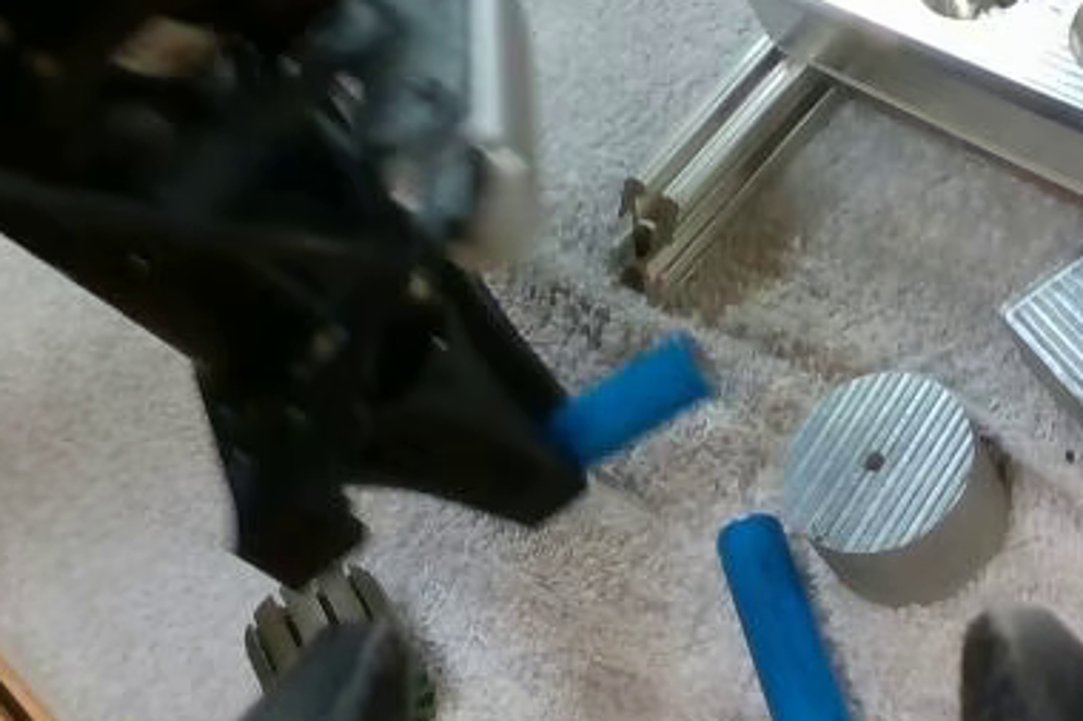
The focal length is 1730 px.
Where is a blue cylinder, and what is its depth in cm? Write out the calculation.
Pixel: (785, 639)
Endpoints: (753, 658), (820, 634)
Apparent size = √((820 − 753)² + (658 − 634)²) = 71 px
True size ≈ 1.7 cm
Depth = focal length × true size / apparent size = 1730 × 1.7 / 71 = 41.4 cm
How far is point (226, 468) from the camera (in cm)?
36.2
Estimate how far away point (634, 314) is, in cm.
51.7
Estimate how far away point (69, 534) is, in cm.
57.6
